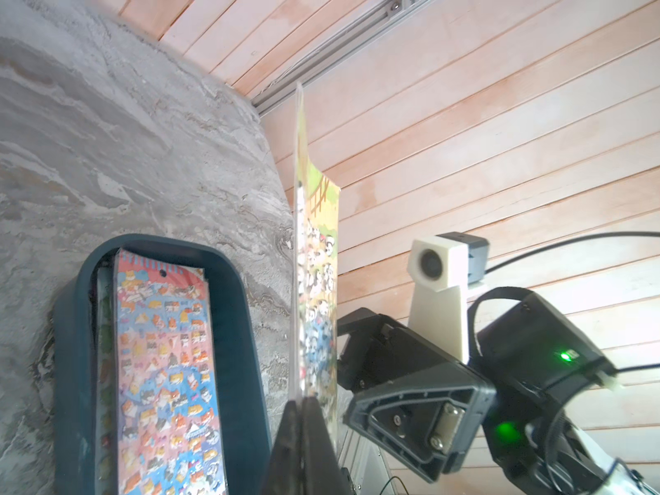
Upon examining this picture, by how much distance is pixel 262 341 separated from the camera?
408 mm

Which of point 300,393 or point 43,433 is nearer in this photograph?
point 300,393

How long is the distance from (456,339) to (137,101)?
416mm

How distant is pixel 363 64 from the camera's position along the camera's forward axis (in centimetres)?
62.3

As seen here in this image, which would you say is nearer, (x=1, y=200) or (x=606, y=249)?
(x=1, y=200)

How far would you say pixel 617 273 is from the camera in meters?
0.562

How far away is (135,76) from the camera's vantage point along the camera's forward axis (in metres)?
0.330

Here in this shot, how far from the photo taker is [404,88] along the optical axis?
612mm

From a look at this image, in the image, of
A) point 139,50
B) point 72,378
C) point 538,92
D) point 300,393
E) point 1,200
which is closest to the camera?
point 300,393

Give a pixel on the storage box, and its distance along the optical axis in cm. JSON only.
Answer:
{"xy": [243, 342], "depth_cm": 29.0}

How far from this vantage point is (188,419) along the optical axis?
221 mm

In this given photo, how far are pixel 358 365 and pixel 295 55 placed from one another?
0.607m

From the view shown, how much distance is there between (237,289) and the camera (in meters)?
0.299

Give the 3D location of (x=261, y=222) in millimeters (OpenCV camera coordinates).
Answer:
(-130, -42, 505)

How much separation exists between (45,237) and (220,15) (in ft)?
1.361

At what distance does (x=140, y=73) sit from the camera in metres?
0.339

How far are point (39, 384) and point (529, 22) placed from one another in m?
0.819

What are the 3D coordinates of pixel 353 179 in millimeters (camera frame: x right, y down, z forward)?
(49, -148, 661)
